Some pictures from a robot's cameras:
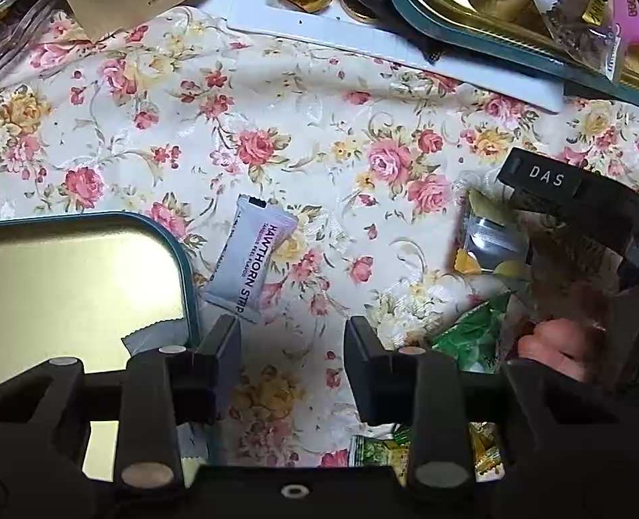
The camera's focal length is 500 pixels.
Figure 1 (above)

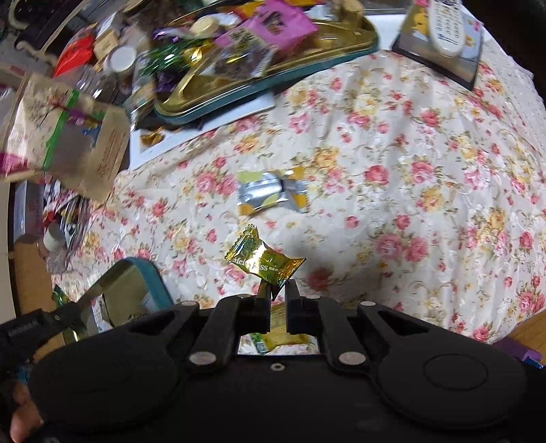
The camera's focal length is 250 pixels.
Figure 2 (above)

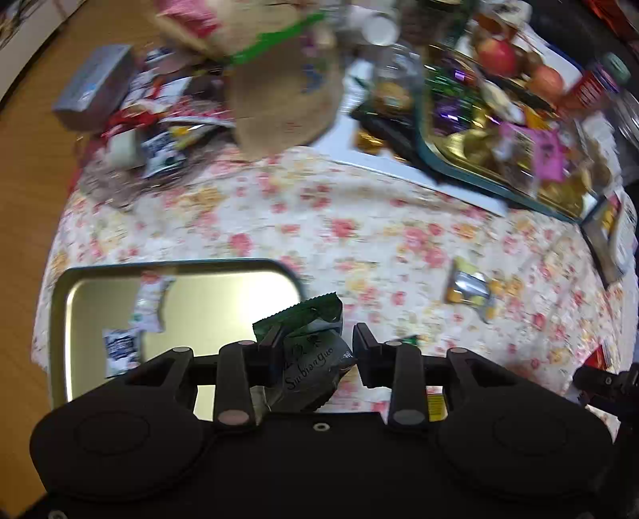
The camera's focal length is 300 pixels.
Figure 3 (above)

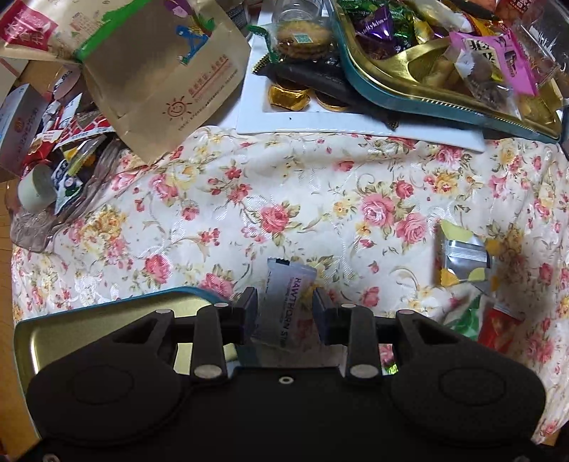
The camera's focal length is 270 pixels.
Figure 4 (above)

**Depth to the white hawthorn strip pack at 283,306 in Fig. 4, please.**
7.3 in, roughly.

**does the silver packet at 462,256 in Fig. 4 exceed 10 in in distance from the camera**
nope

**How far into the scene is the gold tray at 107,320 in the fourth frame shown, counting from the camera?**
It's about 7.5 in away.

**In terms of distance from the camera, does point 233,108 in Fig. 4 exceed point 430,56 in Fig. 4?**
yep

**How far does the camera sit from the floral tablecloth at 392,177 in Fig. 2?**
Approximately 9.6 in.

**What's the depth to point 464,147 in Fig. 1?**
Roughly 11.9 in from the viewpoint.

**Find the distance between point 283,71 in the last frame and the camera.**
I'd estimate 7.9 in.

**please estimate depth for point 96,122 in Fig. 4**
Depth: 7.2 in.

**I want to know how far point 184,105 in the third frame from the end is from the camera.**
That's 9.9 in.

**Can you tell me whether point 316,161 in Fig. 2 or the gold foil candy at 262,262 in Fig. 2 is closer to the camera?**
The gold foil candy at 262,262 in Fig. 2, it seems.

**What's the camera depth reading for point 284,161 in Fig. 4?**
It's 7.3 in away.

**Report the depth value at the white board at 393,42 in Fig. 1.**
Close to 11.1 in.

